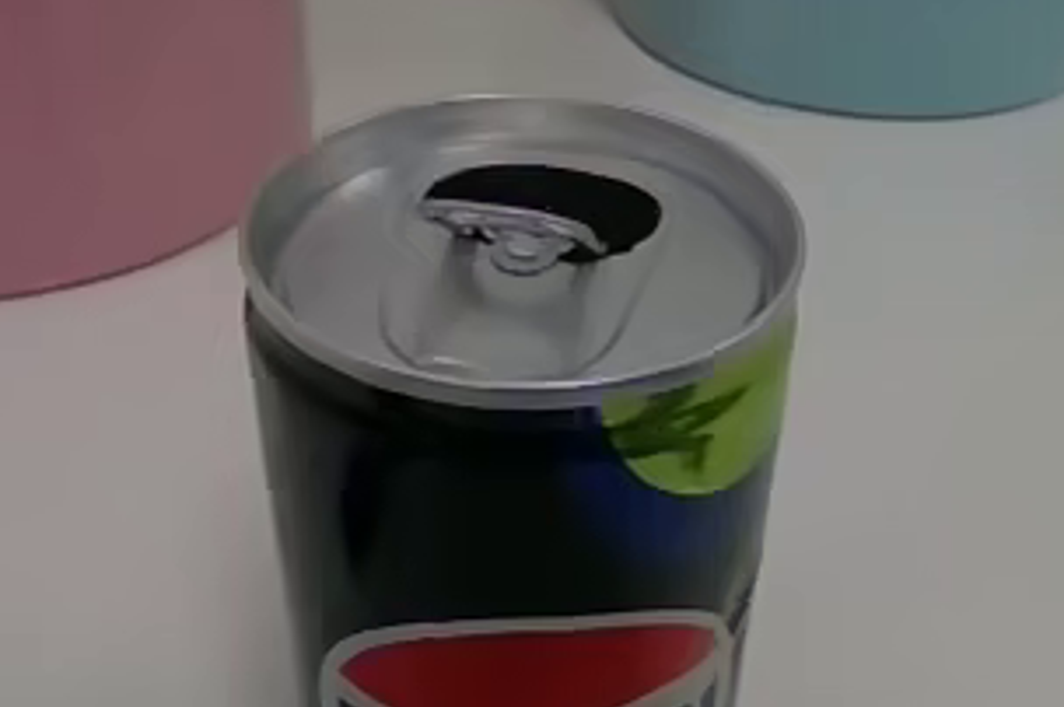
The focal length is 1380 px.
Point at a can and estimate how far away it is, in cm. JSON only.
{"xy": [523, 435], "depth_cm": 11.0}
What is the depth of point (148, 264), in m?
0.30
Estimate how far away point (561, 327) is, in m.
0.12
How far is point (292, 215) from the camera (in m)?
0.13
